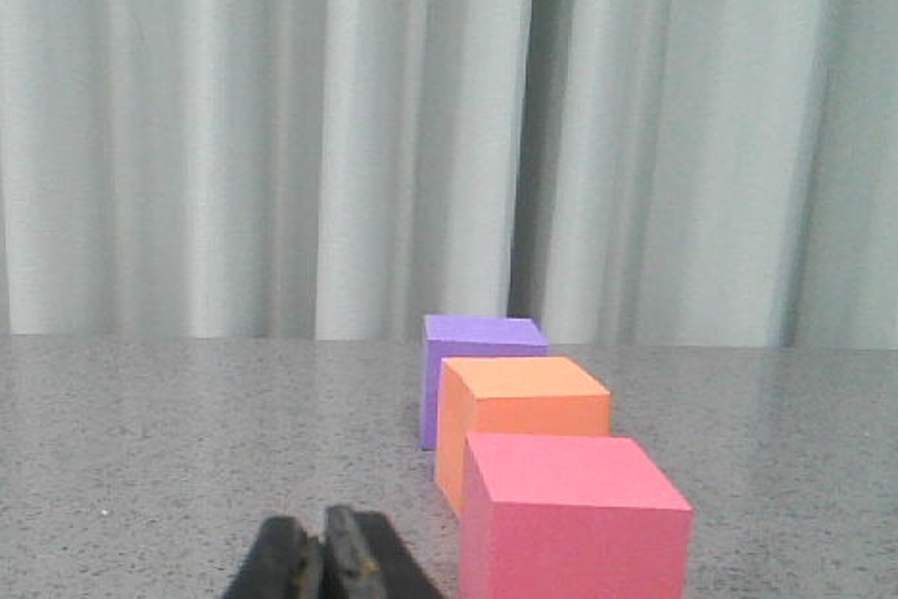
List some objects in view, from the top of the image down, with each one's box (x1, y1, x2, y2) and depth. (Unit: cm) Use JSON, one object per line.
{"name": "purple cube", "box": [420, 315, 549, 449], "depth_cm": 48.7}
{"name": "orange cube", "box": [436, 357, 610, 515], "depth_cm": 38.5}

